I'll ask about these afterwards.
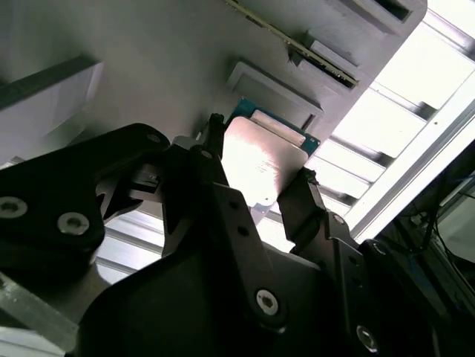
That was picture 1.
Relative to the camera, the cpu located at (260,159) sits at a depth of 14.4 centimetres.
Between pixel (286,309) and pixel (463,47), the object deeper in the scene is pixel (463,47).
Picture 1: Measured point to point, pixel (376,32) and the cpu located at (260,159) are 9.5 centimetres apart.
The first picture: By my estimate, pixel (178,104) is 18.2 centimetres from the camera.
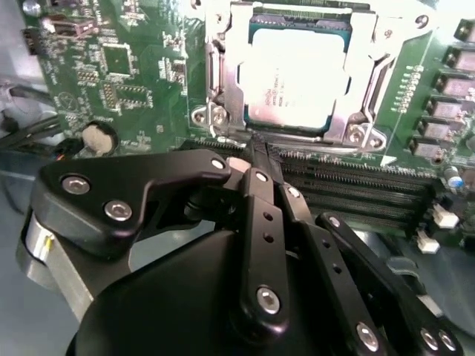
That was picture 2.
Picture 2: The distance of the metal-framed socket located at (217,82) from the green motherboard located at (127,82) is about 5.4 centimetres.
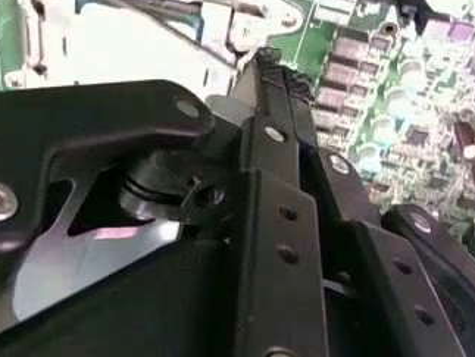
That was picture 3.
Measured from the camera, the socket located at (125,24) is 18.7 centimetres away.
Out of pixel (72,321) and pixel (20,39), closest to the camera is pixel (72,321).
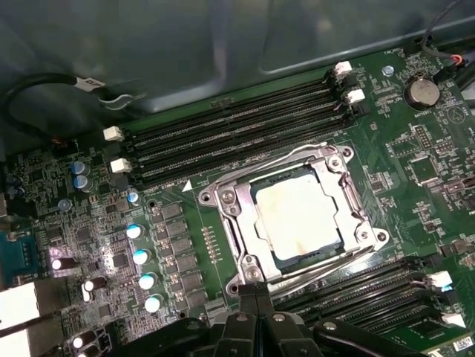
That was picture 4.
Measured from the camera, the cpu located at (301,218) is 17.1 centimetres away.
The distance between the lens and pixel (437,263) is 15.8 centimetres.
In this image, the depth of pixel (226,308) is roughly 16.6 centimetres.
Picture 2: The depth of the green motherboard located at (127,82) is 16.1 centimetres.
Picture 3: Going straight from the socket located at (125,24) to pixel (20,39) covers 4.7 centimetres.
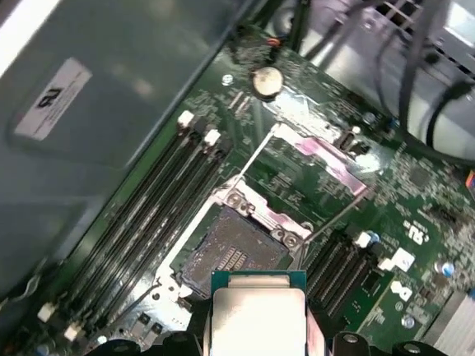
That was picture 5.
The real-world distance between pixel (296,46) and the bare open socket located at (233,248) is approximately 15.1 centimetres.
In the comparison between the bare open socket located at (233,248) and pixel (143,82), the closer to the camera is pixel (143,82).
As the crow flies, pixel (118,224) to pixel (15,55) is 15.5 centimetres.
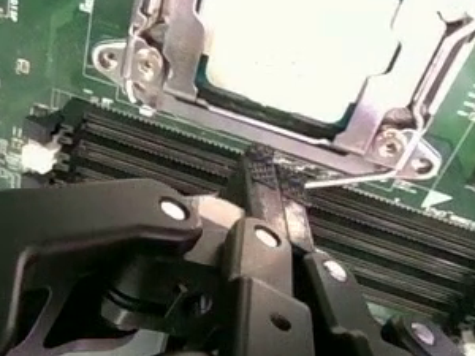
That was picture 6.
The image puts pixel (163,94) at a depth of 18.1 centimetres.
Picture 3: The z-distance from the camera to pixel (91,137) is 9.1 centimetres.
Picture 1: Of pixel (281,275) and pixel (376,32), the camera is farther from pixel (376,32).
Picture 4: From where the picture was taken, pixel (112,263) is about 16.9 centimetres away.
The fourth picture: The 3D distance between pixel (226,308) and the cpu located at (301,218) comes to 6.7 centimetres.
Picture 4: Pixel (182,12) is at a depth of 12.7 centimetres.
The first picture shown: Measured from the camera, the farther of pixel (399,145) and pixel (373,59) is pixel (399,145).
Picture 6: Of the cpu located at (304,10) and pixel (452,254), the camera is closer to the cpu located at (304,10).
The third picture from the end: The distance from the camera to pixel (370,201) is 18.3 centimetres.
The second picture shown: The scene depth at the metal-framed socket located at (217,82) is 14.4 centimetres.
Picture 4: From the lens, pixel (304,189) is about 17.5 centimetres away.
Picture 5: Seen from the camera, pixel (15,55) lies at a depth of 7.2 centimetres.
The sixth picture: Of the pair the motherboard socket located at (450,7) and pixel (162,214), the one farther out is the motherboard socket located at (450,7).
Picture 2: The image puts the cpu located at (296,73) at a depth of 13.1 centimetres.
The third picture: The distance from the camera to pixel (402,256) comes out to 9.6 centimetres.
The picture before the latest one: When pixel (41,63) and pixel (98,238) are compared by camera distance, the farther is pixel (98,238).
